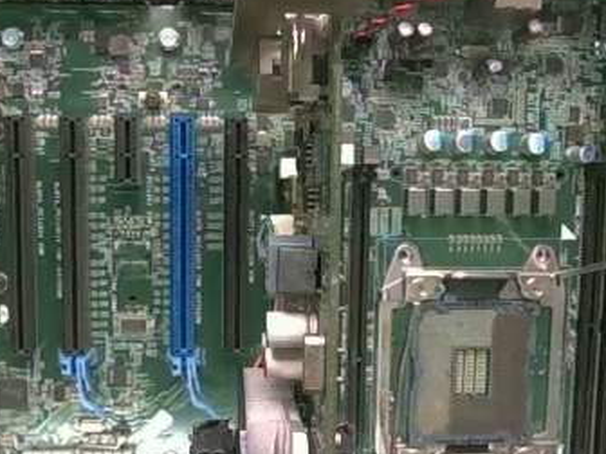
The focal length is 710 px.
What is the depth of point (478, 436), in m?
0.289
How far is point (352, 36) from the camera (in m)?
0.258
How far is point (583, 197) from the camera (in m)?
0.284
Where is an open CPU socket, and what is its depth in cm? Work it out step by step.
Pixel: (468, 361)
Endpoints: (377, 362), (561, 365)
Size in the image = √((561 − 377)² + (365 − 362)²) = 184 px
Actual size ≈ 7.7 cm
Depth = focal length × actual size / size in the image = 710 × 7.7 / 184 = 29.7 cm
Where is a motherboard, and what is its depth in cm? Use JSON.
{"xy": [125, 289], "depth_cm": 27.7}
